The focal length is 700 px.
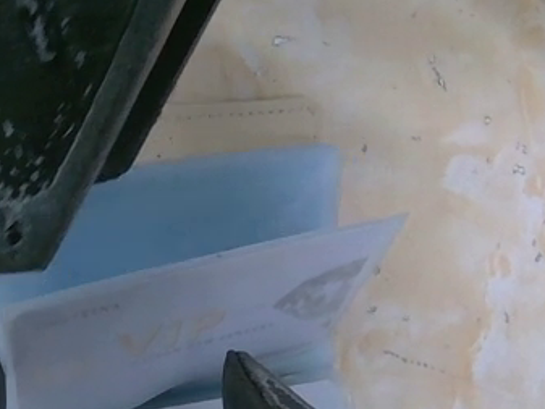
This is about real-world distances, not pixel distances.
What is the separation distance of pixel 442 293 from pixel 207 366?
0.084m

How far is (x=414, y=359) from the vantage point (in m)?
0.221

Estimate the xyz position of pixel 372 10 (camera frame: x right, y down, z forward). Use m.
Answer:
(0.028, -0.057, 0.224)

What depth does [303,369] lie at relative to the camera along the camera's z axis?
197 millimetres

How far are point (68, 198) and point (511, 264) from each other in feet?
0.583

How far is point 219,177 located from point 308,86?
4.4 cm

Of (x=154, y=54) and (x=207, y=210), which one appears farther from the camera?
(x=207, y=210)

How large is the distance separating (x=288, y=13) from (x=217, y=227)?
69 millimetres

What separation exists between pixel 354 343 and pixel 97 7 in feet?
0.504

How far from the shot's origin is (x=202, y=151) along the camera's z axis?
19.9 cm

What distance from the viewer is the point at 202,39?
20.1cm

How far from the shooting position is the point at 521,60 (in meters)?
0.243

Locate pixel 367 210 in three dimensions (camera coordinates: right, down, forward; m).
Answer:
(0.027, 0.002, 0.217)

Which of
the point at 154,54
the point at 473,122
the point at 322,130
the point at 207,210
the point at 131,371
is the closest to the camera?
the point at 154,54

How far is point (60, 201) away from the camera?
92mm

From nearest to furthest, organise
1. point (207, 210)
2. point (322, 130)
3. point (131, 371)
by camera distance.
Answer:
point (131, 371), point (207, 210), point (322, 130)

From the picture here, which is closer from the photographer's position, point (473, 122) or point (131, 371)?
point (131, 371)

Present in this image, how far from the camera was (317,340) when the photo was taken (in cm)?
20.1

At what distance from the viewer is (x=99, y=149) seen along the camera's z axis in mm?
89

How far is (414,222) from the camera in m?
0.224

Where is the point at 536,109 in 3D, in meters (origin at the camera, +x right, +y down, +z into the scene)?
(0.081, -0.029, 0.244)

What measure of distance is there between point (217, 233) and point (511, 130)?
108mm

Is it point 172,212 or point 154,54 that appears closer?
point 154,54
